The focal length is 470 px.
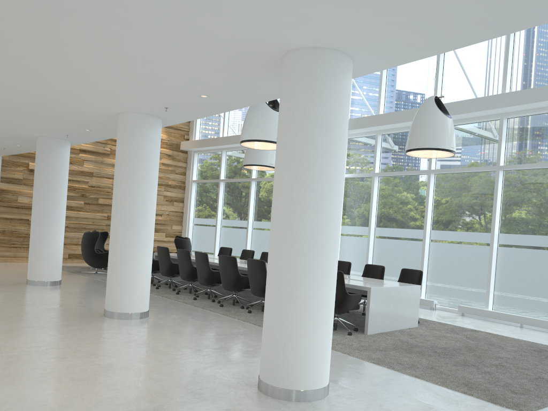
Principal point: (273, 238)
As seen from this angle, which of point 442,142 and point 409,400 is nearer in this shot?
point 409,400

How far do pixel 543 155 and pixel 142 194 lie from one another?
7.69 metres

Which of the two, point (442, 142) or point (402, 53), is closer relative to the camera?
point (402, 53)

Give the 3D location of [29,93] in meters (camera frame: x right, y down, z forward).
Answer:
(-3.32, -1.96, 6.43)

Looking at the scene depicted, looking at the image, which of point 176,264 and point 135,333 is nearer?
point 135,333

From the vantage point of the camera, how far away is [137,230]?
7.12m

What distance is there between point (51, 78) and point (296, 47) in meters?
3.21

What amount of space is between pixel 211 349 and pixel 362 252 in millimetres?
7604

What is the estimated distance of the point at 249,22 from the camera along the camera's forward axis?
374cm

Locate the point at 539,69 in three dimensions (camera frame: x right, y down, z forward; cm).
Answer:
(531, -337, 950)

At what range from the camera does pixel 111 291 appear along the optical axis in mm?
7133

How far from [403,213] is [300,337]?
27.2 ft

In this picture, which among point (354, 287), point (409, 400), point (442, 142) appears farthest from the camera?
point (442, 142)

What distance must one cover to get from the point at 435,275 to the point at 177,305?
5978 millimetres

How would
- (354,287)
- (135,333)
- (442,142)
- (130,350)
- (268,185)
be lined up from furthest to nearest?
(268,185) > (442,142) > (354,287) > (135,333) > (130,350)

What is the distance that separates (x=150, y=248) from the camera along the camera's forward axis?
7337 mm

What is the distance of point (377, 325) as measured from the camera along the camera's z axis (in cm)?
742

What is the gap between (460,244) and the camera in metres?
10.6

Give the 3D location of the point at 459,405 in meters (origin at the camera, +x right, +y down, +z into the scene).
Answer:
(1.71, 1.54, 4.38)

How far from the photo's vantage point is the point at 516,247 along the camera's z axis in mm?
9671

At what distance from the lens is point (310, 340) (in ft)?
13.7

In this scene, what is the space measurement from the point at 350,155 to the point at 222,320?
23.5ft

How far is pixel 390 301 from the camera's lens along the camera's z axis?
7.64m
